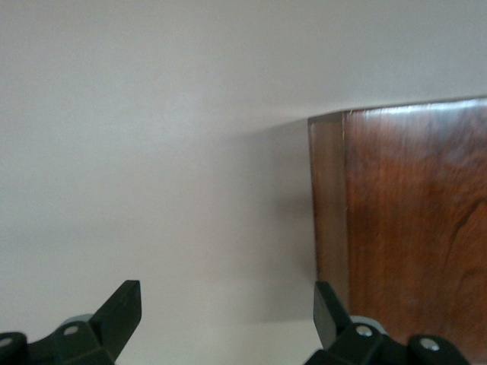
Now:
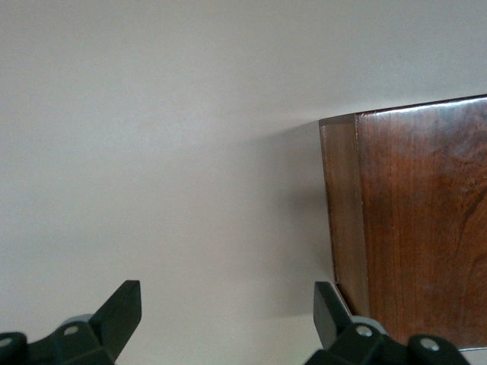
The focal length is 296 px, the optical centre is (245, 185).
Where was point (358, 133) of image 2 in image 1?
[344, 132]
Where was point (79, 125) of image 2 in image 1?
[53, 112]
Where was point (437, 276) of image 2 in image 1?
[423, 290]
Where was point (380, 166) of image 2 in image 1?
[367, 169]
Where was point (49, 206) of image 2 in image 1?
[18, 197]
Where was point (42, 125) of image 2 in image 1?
[13, 109]
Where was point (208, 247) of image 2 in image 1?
[186, 247]
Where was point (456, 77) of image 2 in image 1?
[454, 80]
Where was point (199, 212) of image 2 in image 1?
[178, 210]
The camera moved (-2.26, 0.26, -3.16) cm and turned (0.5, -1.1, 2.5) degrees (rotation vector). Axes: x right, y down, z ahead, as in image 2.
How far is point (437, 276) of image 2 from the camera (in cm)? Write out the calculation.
Match in image 1: (423, 290)
Lens distortion: small
With the camera's turn undone = (423, 290) rotated by (-0.5, 1.1, -2.5) degrees = (436, 286)
Shift in y = 286 − 276 = 10 px
Pixels from centre = 286 − 185 = 101 px
Depth = (focal length × move down − pixels from centre × move ahead) ÷ shift = (296 × 0.26 − 101 × (-3.16)) ÷ 10 = (76.96 − (-319.16)) ÷ 10 = 396.12 ÷ 10 = 39.6 cm
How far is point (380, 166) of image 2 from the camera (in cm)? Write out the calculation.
Match in image 1: (367, 169)
Lens distortion: small
With the camera's turn undone = (367, 169) rotated by (-0.5, 1.1, -2.5) degrees = (373, 166)
Shift in x = 373 − 380 = -7 px, too small to triangulate
Estimated depth ≈ 36.8 cm
